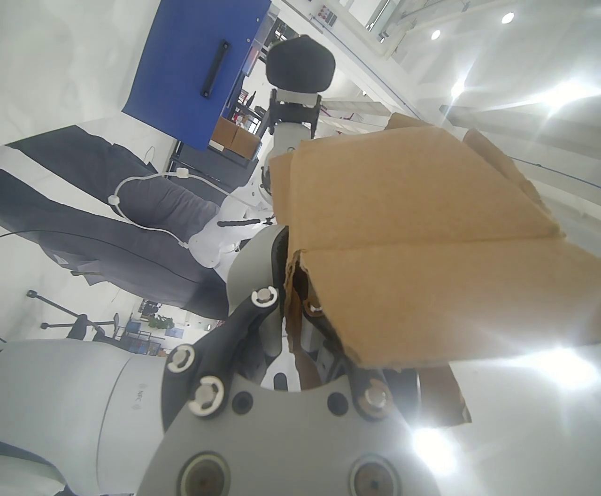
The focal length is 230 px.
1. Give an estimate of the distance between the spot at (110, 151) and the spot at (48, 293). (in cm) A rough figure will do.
Estimated: 197cm.
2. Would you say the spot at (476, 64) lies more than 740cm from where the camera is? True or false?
false
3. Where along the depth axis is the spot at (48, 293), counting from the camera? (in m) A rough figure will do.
Roughly 1.81m from the viewpoint.
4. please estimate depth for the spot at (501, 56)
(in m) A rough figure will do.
I'd say 3.78m.
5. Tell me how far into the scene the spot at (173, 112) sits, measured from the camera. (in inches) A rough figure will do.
23in from the camera.
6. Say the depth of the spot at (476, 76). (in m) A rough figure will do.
Somewhere near 4.37m.
